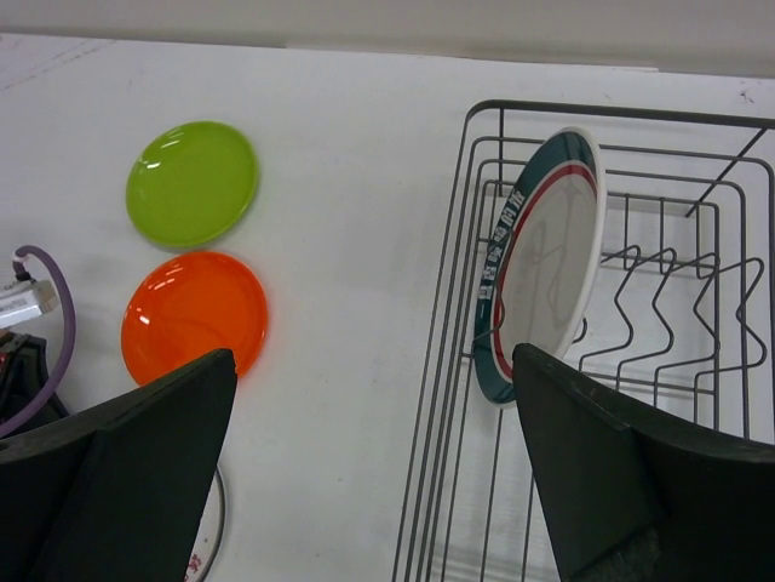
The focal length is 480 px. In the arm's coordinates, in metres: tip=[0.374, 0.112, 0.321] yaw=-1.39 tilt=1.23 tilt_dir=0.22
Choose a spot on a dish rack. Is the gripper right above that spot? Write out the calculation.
Dish rack: at (676, 332)
Going straight down, the gripper lands at: (427, 430)
Gap right in the picture ≈ 0.220 m
Gap up in the picture ≈ 0.077 m
Picture right, in the arm's axes = (cos(yaw), sin(yaw)) = (cos(-1.39), sin(-1.39)) = (0.180, -0.984)
Picture up, in the arm's axes = (-sin(yaw), cos(yaw)) = (0.984, 0.180)
Move = gap right × picture right + gap up × picture up = 0.220 × (0.180, -0.984) + 0.077 × (0.984, 0.180) = (0.115, -0.203) m
Target = tip + move = (0.374, 0.112) + (0.115, -0.203) = (0.489, -0.091) m
Distance to move = √(0.115² + (-0.203)²) = 0.233 m
Lined up (within 0.02 m)? 0.233 ≥ 0.02, so no
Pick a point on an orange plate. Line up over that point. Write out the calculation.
Orange plate: at (200, 303)
Going straight down, the gripper lands at: (427, 430)
Gap right in the picture ≈ -0.221 m
Gap up in the picture ≈ 0.124 m
Picture right, in the arm's axes = (cos(yaw), sin(yaw)) = (cos(-1.39), sin(-1.39)) = (0.180, -0.984)
Picture up, in the arm's axes = (-sin(yaw), cos(yaw)) = (0.984, 0.180)
Move = gap right × picture right + gap up × picture up = -0.221 × (0.180, -0.984) + 0.124 × (0.984, 0.180) = (0.082, 0.240) m
Target = tip + move = (0.374, 0.112) + (0.082, 0.240) = (0.456, 0.352) m
Distance to move = √(0.082² + 0.240²) = 0.254 m
Lined up already (within 0.02 m)? 0.254 ≥ 0.02, so no
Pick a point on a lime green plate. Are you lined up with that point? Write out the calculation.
Lime green plate: at (191, 182)
Going straight down, the gripper lands at: (427, 430)
Gap right in the picture ≈ -0.247 m
Gap up in the picture ≈ 0.264 m
Picture right, in the arm's axes = (cos(yaw), sin(yaw)) = (cos(-1.39), sin(-1.39)) = (0.180, -0.984)
Picture up, in the arm's axes = (-sin(yaw), cos(yaw)) = (0.984, 0.180)
Move = gap right × picture right + gap up × picture up = -0.247 × (0.180, -0.984) + 0.264 × (0.984, 0.180) = (0.215, 0.291) m
Target = tip + move = (0.374, 0.112) + (0.215, 0.291) = (0.589, 0.403) m
Distance to move = √(0.215² + 0.291²) = 0.362 m
Lined up (within 0.02 m)? 0.362 ≥ 0.02, so no
